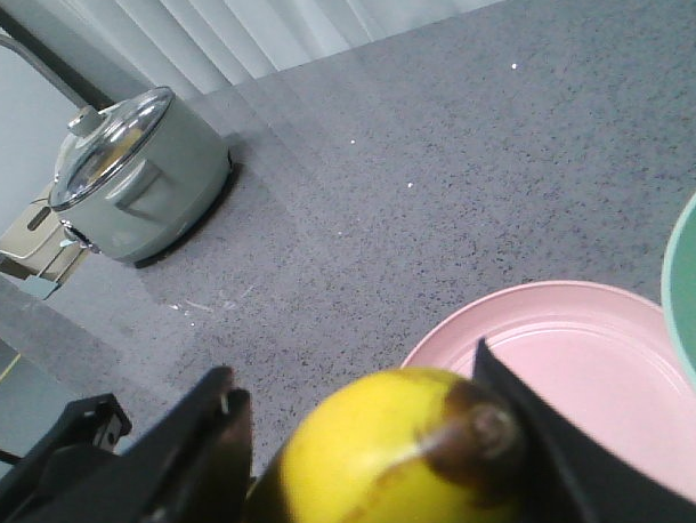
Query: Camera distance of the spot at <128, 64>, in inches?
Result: 52.9 in
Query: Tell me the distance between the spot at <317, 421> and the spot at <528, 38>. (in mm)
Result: 609 mm
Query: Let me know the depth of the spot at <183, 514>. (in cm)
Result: 7.8 cm
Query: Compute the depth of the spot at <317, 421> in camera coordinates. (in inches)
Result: 3.8 in
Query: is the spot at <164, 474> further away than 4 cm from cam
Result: yes
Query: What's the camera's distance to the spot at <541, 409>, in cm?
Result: 9.1 cm
